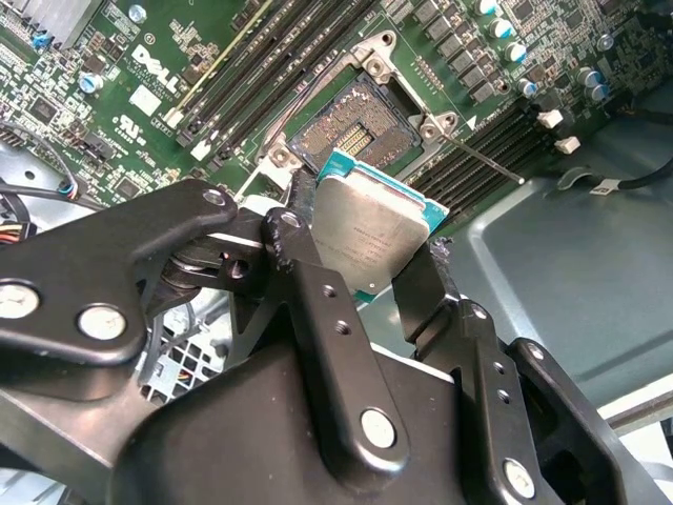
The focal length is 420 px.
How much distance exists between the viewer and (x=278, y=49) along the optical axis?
0.210m

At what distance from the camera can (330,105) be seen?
226mm

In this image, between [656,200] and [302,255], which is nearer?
[302,255]

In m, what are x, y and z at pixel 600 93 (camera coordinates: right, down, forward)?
(0.142, -0.084, 0.220)

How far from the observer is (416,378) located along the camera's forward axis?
8.6cm

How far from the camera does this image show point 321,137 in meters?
0.235

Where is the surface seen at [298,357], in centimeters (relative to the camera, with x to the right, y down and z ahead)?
(-0.7, 2.0, 7.6)

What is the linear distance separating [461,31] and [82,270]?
0.679 ft

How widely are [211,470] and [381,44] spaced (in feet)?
0.686

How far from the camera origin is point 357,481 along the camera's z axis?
0.058 metres

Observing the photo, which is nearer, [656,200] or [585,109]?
[656,200]

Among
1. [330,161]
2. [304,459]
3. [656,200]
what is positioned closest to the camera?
[304,459]

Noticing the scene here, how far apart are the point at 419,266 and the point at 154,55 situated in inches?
6.96

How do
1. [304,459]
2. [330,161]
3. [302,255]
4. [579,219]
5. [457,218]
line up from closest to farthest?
[304,459]
[302,255]
[330,161]
[579,219]
[457,218]

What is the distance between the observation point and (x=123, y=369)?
0.061m

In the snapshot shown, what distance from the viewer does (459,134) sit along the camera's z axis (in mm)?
237

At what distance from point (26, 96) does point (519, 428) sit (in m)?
0.275

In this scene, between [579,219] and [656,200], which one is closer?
[656,200]

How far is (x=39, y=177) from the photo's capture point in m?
0.262

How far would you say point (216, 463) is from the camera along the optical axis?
0.054 m

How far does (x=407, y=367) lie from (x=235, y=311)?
1.92 inches

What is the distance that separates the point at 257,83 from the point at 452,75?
0.340 feet

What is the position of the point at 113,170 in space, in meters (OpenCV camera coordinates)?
(-0.133, -0.047, 0.247)
